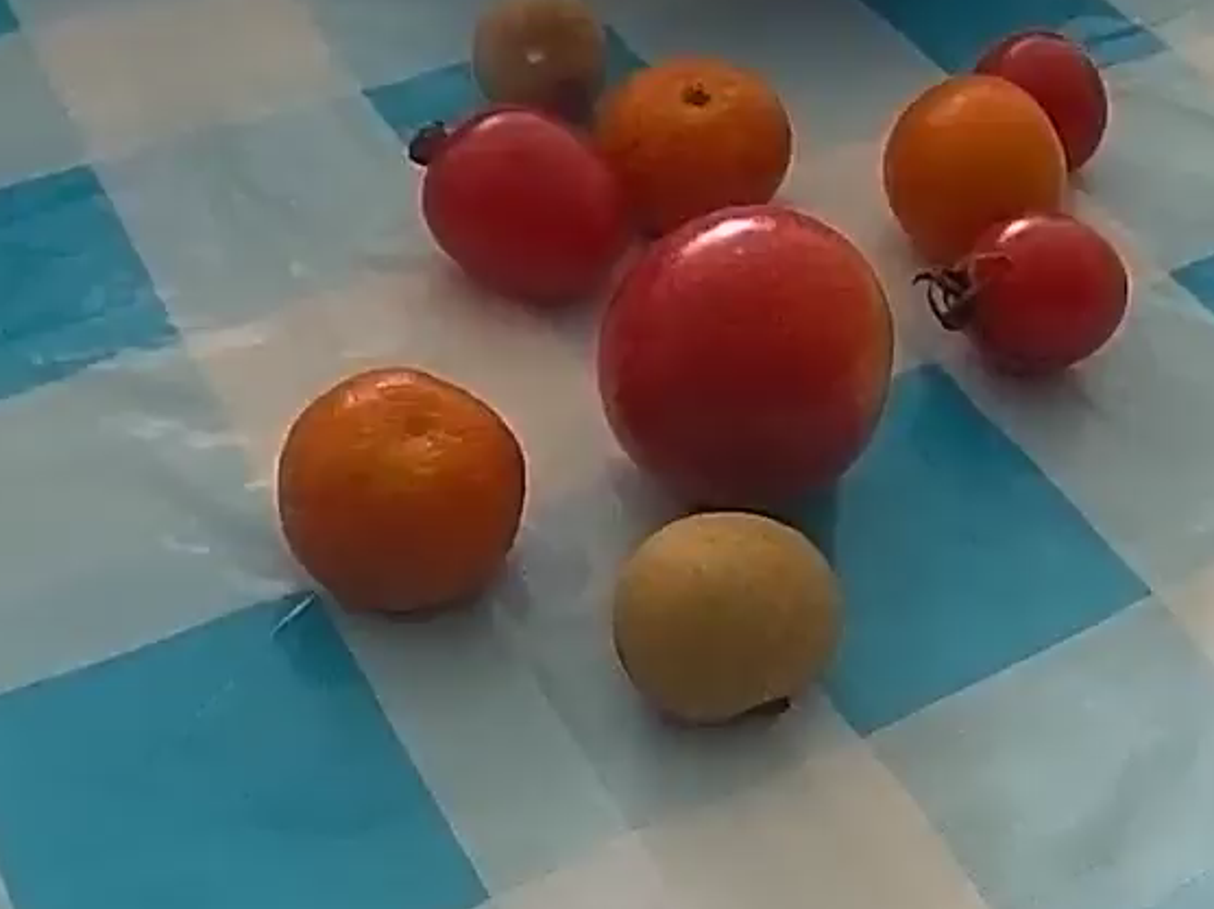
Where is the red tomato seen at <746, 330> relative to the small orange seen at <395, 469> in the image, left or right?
right

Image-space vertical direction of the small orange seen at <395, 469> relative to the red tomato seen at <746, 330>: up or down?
down

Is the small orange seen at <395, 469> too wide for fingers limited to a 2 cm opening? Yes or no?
Yes.

